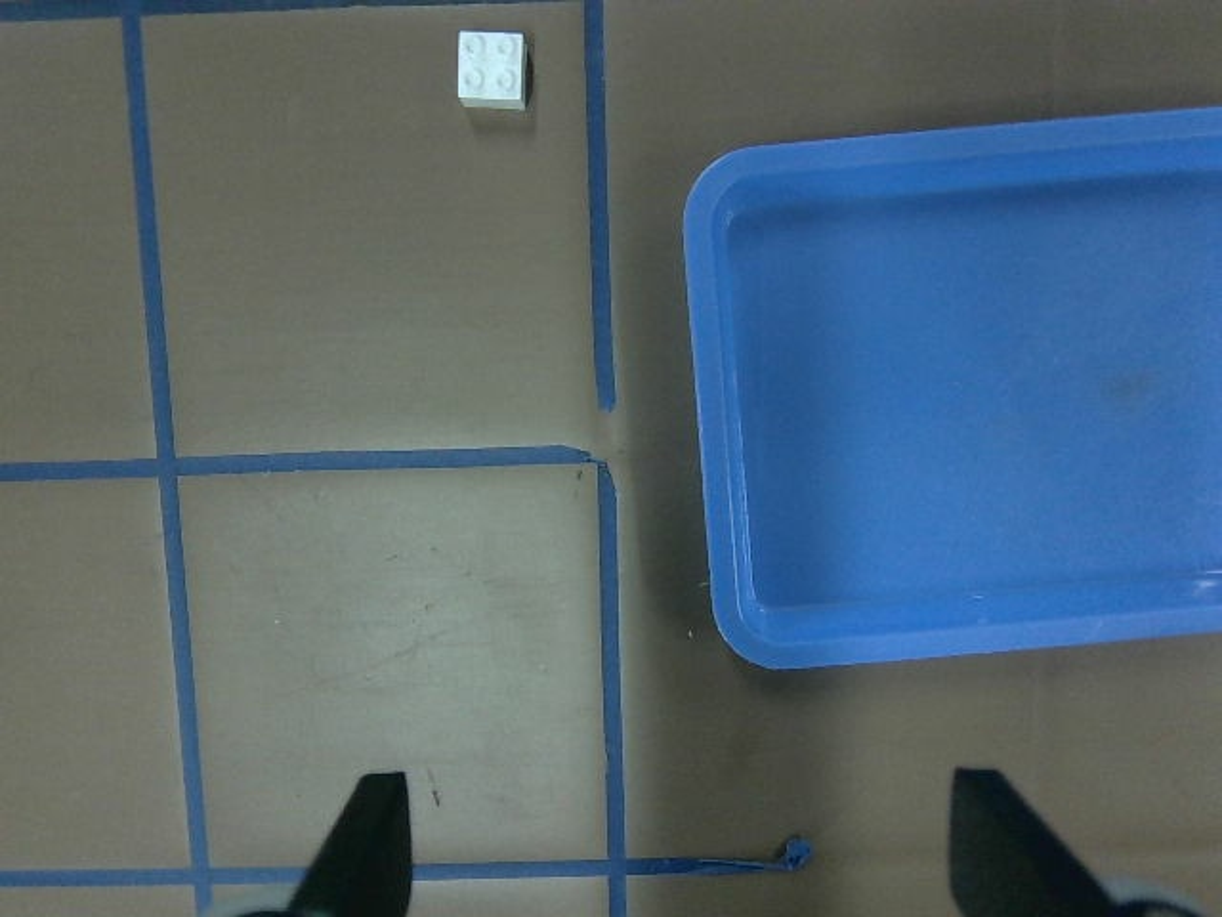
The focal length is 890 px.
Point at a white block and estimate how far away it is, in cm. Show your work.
Position in the image: (489, 56)
Opposite edges: (459, 70), (526, 70)
Apparent size = 526 - 459 = 67 px
Real size ≈ 3.4 cm
Distance from the camera = focal length × real size / apparent size = 890 × 3.4 / 67 = 45.2 cm
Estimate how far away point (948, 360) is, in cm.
47.5
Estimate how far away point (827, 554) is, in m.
0.487
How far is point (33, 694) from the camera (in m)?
0.501
